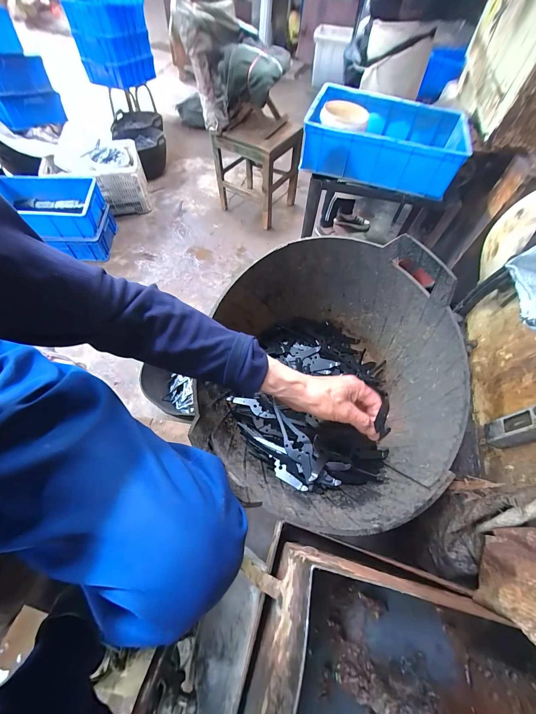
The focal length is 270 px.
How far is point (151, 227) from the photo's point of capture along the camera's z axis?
191.6 centimetres

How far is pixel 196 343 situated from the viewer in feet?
1.040

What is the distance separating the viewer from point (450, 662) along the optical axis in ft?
1.074

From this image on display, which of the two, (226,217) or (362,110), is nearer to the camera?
(362,110)

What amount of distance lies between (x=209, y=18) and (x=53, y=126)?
1.291m

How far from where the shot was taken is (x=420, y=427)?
434mm

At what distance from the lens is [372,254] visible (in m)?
0.466

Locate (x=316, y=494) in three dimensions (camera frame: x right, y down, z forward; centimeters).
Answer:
(7.3, 20.5, 40.4)

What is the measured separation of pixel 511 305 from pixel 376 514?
0.400m

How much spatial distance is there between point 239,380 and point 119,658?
49.9cm

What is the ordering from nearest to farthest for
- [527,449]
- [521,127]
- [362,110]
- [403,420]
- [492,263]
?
[521,127], [527,449], [403,420], [492,263], [362,110]

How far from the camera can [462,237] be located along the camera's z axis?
1.320 metres

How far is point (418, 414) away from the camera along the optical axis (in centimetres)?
45.4

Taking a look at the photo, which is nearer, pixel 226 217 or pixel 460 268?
pixel 460 268

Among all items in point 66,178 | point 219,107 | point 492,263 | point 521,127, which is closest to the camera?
point 521,127

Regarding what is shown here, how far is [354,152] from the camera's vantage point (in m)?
0.892

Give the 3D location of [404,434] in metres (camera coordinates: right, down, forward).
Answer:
(0.230, 0.131, 0.459)

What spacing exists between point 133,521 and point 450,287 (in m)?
0.480

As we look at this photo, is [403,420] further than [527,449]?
Yes

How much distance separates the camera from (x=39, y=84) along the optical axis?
173.8cm

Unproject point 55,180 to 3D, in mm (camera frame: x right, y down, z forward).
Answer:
(-1373, -1145, 1759)

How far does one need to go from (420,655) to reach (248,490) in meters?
0.284

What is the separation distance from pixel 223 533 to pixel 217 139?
2.086m
